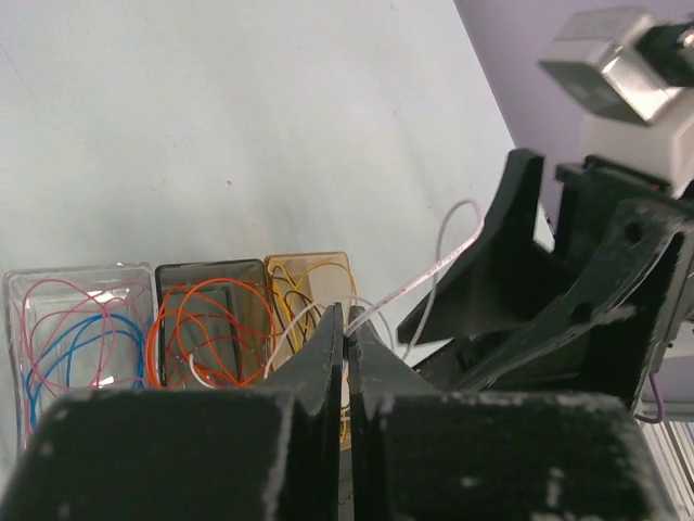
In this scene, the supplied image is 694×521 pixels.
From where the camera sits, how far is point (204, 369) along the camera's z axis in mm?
341

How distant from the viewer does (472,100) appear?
0.680m

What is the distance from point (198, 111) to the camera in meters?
0.398

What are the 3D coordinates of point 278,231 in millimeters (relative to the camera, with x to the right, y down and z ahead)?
(-69, -30, 416)

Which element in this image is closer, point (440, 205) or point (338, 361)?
point (338, 361)

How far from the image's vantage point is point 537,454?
0.101 ft

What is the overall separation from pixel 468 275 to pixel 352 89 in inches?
15.04

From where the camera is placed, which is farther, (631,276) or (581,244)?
(581,244)

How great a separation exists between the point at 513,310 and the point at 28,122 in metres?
0.368

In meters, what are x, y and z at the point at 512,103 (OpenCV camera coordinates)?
(0.306, -0.296, 0.784)

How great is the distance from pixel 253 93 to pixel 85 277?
24.5cm

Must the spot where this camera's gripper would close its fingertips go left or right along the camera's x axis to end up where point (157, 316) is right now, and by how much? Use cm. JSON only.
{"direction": "left", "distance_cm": 12.4}

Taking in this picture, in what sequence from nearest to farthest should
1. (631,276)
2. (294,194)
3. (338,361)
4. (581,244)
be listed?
(338,361) → (631,276) → (581,244) → (294,194)

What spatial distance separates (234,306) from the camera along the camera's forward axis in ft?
1.208

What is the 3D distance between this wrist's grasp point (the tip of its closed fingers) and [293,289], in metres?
0.263

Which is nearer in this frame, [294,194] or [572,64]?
[572,64]

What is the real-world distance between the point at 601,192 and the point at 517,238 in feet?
0.154

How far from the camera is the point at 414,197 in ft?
1.780

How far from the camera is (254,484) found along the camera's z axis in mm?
30

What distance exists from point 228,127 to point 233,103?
2.9 cm

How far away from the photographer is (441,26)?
2.248 ft

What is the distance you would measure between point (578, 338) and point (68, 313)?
322 mm

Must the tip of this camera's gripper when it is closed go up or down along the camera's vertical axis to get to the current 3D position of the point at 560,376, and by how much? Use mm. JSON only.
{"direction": "down", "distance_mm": 29}

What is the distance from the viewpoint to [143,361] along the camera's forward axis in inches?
12.46

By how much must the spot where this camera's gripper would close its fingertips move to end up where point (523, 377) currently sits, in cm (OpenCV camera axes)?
(7.2, 2.9, 2.0)

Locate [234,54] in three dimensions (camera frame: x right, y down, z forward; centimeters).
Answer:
(-11.8, -21.5, 43.7)

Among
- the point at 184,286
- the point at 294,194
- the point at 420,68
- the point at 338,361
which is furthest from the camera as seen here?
the point at 420,68
